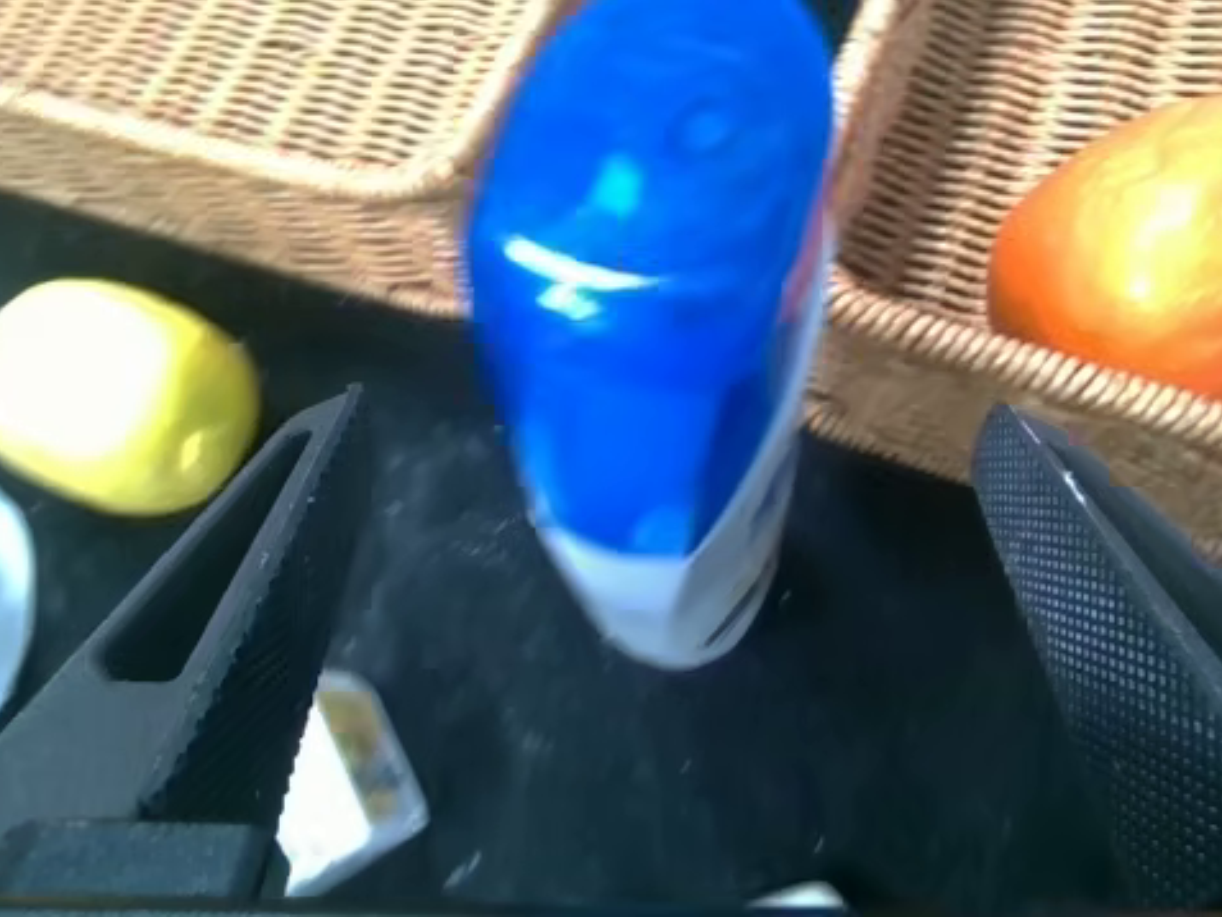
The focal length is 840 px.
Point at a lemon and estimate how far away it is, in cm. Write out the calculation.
Location: (108, 388)
Edges: (62, 492), (159, 297)
Apparent span = √((159 − 62)² + (492 − 297)²) = 218 px
Physical span ≈ 5.9 cm
Depth = focal length × physical span / apparent span = 840 × 5.9 / 218 = 22.7 cm
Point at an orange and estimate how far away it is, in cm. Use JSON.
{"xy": [1200, 262], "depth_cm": 15.8}
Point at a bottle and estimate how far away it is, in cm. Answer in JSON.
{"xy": [649, 242], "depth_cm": 7.1}
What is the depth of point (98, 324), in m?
0.222
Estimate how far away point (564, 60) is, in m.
0.080
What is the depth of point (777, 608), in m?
0.220
